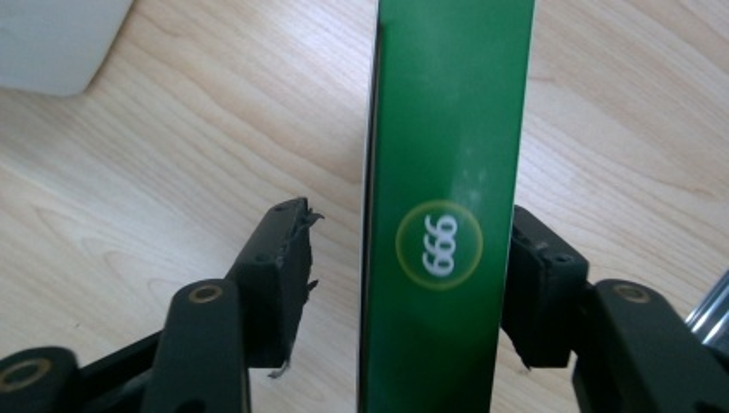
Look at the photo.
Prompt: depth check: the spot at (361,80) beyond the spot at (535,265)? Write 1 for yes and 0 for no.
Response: 1

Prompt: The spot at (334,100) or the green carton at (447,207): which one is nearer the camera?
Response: the green carton at (447,207)

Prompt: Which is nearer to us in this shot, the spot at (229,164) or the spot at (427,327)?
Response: the spot at (427,327)

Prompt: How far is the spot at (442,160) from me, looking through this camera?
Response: about 6.9 cm

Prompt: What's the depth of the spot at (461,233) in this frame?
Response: about 7.1 cm

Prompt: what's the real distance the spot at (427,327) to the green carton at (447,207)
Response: about 2.4 cm

